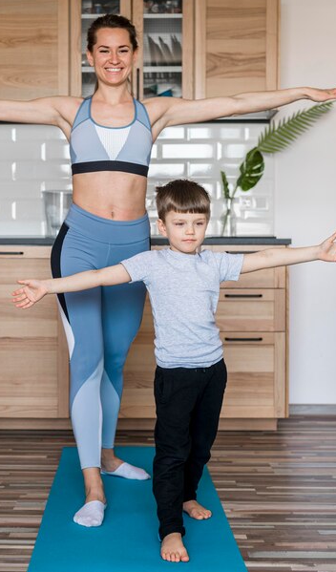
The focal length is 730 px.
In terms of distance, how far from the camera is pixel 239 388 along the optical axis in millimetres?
3348

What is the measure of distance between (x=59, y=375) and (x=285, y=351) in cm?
105

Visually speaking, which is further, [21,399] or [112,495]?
[21,399]

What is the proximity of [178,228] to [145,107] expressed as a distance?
56 cm

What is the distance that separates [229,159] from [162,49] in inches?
26.6

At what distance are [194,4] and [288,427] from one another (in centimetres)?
213

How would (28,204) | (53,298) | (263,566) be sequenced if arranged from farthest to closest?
1. (28,204)
2. (53,298)
3. (263,566)

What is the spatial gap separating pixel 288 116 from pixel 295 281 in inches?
34.5

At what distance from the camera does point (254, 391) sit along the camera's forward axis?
3354 millimetres

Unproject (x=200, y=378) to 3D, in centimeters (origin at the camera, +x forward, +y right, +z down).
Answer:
(199, 9, 25)

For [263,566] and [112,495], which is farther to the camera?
[112,495]

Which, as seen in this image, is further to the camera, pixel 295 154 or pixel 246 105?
pixel 295 154

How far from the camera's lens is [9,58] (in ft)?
12.0

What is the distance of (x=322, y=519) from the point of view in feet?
7.42

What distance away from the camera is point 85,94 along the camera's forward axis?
3.71m

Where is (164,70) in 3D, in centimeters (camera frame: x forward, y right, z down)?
(368, -2, -109)

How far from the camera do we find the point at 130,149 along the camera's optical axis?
2.29 metres

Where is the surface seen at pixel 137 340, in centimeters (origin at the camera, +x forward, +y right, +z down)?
(335, -14, 25)

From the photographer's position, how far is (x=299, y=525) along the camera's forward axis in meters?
2.20

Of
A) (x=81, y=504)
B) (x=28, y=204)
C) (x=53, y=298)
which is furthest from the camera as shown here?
(x=28, y=204)

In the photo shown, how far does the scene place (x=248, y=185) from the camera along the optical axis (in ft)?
12.2

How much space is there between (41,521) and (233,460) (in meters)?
0.95

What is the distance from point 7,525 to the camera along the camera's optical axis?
85.7 inches
